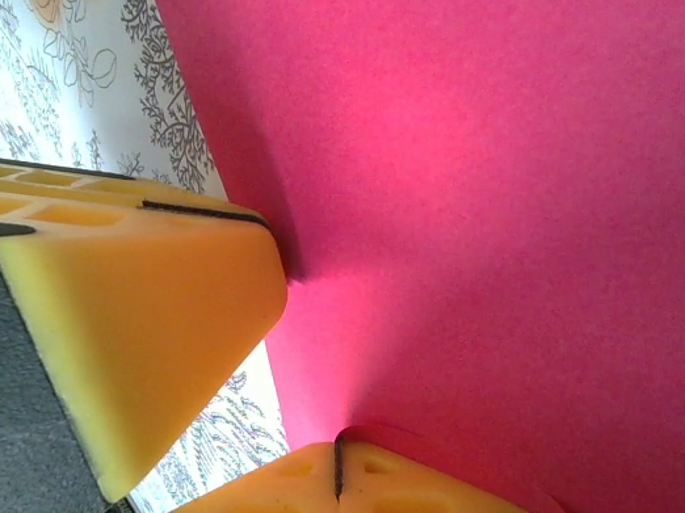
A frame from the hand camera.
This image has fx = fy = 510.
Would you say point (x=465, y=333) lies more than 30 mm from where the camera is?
Yes
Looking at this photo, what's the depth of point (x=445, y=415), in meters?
The depth is 0.071 m.
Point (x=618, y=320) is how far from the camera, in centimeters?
4.8 cm, roughly.
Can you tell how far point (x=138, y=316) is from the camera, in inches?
2.4 in.
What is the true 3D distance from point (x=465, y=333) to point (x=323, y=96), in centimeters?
3.6 cm
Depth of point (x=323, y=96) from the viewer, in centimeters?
That's 7.0 cm.
